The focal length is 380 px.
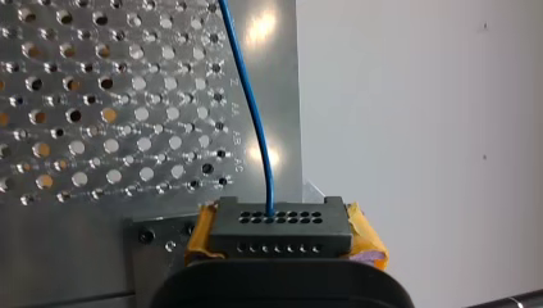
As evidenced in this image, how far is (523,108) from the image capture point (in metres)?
0.385

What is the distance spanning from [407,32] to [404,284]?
232mm

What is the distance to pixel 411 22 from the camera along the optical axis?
33.5 cm

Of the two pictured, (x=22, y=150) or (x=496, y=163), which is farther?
(x=496, y=163)

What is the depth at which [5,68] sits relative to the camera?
228 millimetres

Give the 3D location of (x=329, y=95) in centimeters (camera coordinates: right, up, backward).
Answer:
(4.7, 5.7, -31.9)

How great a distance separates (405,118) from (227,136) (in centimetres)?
16.9

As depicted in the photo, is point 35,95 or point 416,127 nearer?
point 35,95

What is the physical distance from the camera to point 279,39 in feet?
0.916

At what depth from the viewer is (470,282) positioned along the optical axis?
1.314 ft

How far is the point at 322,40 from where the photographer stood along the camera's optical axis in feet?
1.020

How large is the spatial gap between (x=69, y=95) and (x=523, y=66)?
0.400 metres

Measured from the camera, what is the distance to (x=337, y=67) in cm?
31.8

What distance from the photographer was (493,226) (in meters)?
0.396

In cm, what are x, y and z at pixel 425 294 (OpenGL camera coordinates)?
(15.1, -12.8, -38.3)

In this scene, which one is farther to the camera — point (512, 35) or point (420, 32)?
point (512, 35)

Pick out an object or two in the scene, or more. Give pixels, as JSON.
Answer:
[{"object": "black perforated connector block", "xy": [279, 227]}]

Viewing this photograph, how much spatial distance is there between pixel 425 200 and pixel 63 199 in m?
0.302
